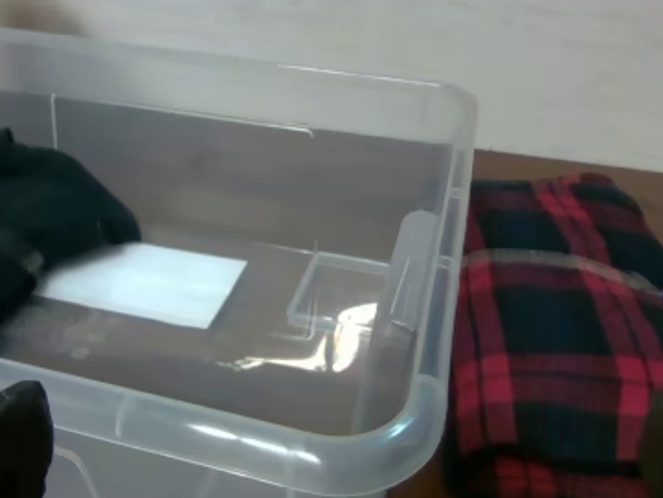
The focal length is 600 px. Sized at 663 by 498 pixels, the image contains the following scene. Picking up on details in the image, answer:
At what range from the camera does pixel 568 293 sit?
31.0 centimetres

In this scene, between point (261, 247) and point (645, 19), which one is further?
point (645, 19)

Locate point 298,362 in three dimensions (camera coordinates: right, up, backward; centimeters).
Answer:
(-1.8, -6.2, -33.3)

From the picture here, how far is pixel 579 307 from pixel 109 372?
0.810 feet

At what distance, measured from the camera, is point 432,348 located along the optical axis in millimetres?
175

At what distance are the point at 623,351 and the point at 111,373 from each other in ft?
0.843

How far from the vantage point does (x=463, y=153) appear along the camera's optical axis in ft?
0.888

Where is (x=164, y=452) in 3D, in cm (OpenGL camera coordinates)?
(-4.6, -5.6, -16.9)

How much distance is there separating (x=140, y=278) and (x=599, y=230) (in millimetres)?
292

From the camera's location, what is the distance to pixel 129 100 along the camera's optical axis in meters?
0.393

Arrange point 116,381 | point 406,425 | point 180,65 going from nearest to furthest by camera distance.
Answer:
1. point 406,425
2. point 116,381
3. point 180,65

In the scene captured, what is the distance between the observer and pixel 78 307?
0.363 metres

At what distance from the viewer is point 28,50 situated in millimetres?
397

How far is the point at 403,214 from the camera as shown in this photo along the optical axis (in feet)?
1.255

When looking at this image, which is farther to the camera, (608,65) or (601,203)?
(608,65)

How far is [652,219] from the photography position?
1.628ft

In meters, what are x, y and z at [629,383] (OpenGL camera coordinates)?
(0.131, -0.059, -0.262)

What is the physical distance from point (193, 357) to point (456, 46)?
387 millimetres

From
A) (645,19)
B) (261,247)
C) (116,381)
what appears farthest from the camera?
(645,19)

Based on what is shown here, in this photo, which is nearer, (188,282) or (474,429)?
(474,429)

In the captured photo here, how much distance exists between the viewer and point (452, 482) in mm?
270

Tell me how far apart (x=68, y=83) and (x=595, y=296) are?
0.357 meters

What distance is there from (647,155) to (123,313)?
501 mm
